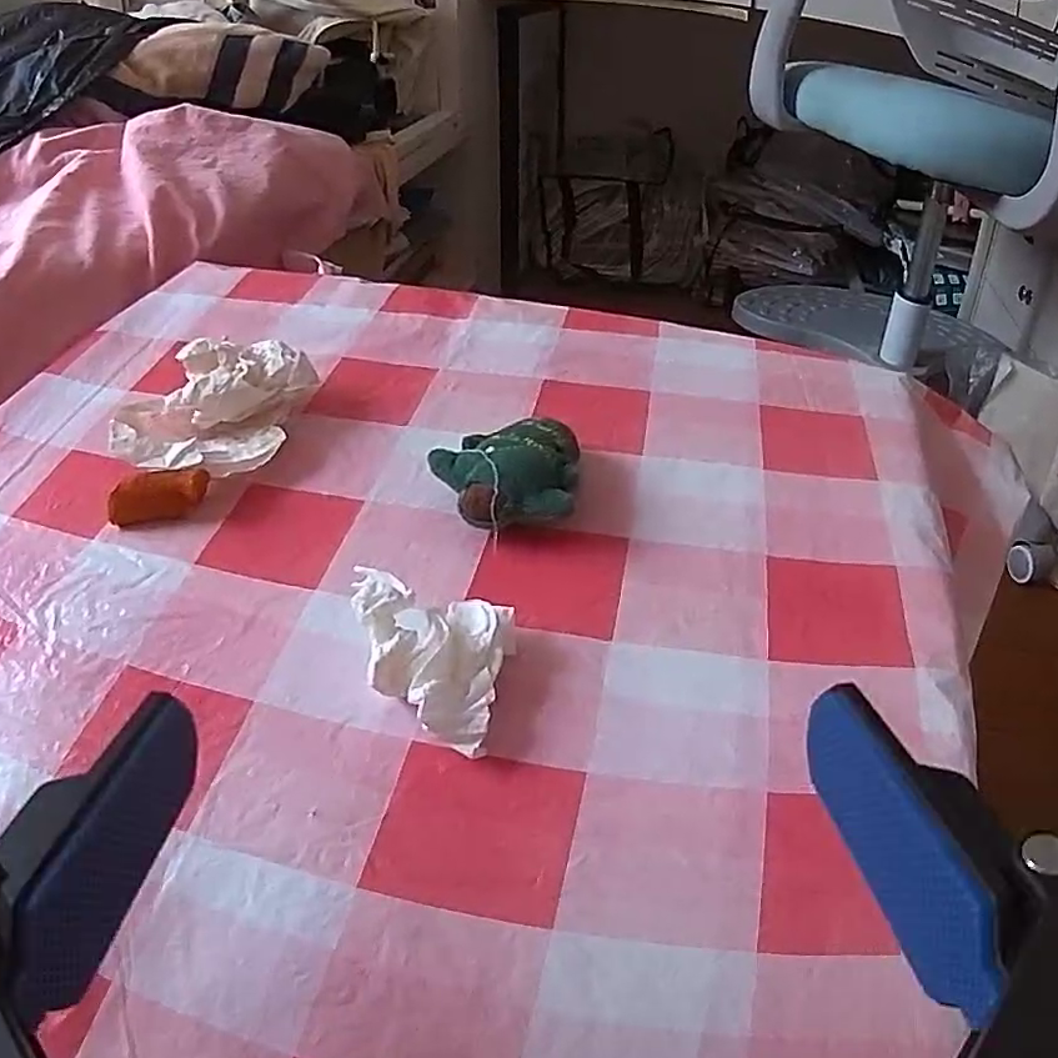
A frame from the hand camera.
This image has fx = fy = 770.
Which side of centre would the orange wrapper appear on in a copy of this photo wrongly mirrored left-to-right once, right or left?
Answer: right
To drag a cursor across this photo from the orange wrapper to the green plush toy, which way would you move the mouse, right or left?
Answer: right
